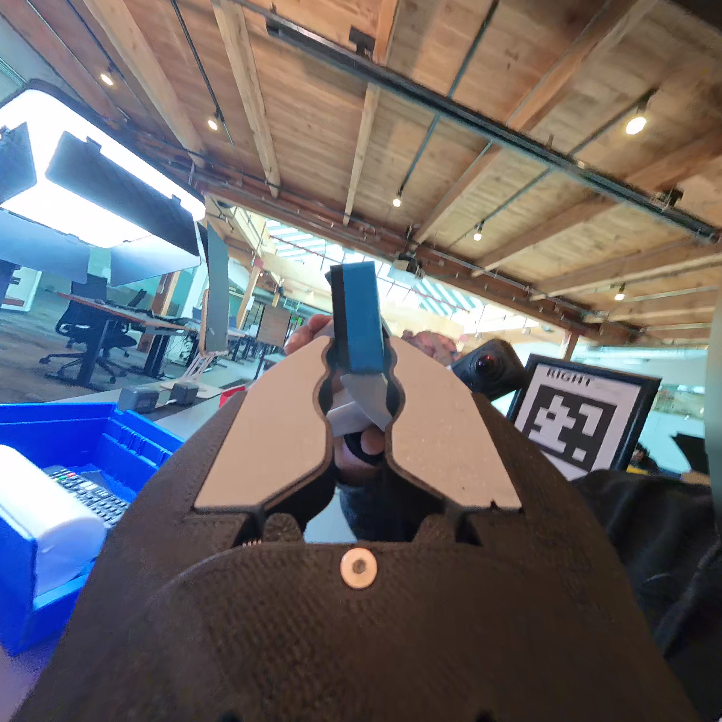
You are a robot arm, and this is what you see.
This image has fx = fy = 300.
Estimate the distance between the camera and the spot at pixel (553, 467).
2.8 in
Give me the direct distance from the blue block at (361, 318) to the spot at pixel (558, 253).
210.2 in
Check if the spot at pixel (484, 50) is closer to camera than the blue block at (361, 318).
no
Give me the range from the camera to the spot at pixel (92, 438).
19.1 in
Is the spot at pixel (18, 428) farther from the camera than the spot at pixel (660, 59), or is it the other way around?
the spot at pixel (660, 59)
